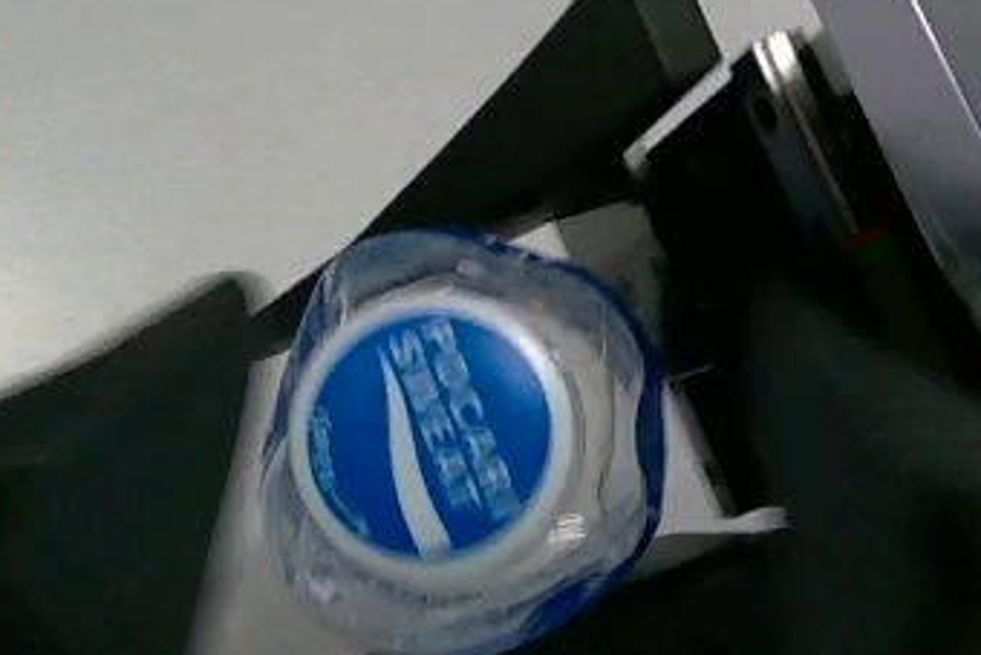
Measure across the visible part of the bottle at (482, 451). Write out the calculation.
Physical size ≈ 5.5 cm
Edges: (270, 427), (660, 471)
Apparent size = √((660 - 270)² + (471 - 427)²) = 392 px
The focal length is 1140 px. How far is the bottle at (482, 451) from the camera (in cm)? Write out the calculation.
Depth = focal length × physical size / apparent size = 1140 × 5.5 / 392 = 16.0 cm
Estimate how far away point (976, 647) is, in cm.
6.7
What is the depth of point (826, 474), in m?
0.102
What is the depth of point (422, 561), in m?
0.150
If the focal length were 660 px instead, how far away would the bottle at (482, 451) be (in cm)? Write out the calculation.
Depth = focal length × physical size / apparent size = 660 × 5.5 / 392 = 9.3 cm
